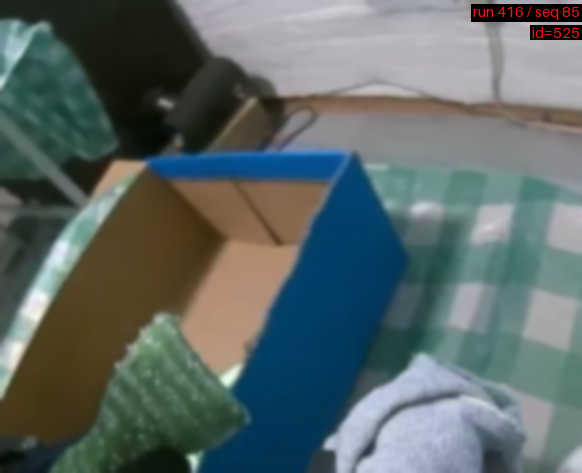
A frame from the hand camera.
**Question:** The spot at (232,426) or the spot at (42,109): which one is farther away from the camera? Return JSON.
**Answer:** {"estimate": "spot at (42,109)"}

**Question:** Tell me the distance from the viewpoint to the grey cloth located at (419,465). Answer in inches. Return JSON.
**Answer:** {"estimate_in": 3.9}

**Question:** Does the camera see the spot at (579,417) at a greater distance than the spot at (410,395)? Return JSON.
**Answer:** {"estimate": true}

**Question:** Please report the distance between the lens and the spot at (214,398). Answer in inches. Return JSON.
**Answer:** {"estimate_in": 6.6}

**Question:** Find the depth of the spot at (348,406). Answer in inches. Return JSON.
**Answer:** {"estimate_in": 13.2}

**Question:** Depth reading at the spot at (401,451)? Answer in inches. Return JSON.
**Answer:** {"estimate_in": 4.0}

